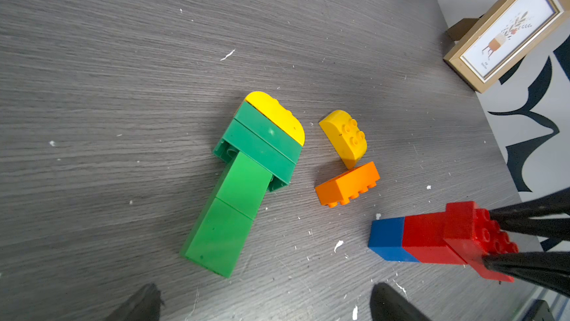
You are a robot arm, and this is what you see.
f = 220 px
end effector tip to the blue brick at (386, 234) distance (mm) = 188
sideways offset of the orange brick at (342, 189) from fingertips (mm; count right as positive) = 74
the orange brick at (342, 189) distance along gripper axis (mm) = 112
